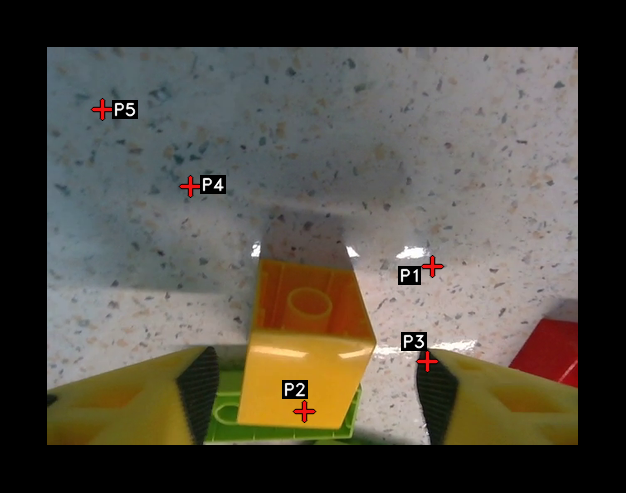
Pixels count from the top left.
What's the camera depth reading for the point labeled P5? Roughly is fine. 0.08 metres
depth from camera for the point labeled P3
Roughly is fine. 0.09 metres
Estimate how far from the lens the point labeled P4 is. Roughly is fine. 0.09 metres
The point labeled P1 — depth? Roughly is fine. 0.11 metres
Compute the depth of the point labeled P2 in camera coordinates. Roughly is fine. 0.10 metres
